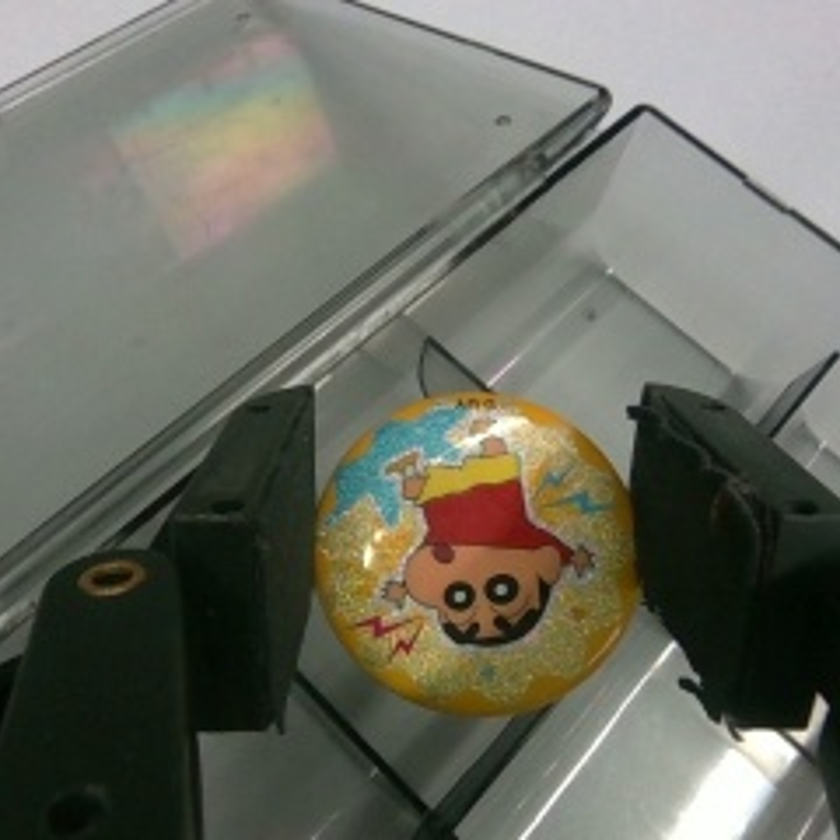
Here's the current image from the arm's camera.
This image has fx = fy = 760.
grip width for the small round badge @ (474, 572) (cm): 4
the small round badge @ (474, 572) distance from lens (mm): 89
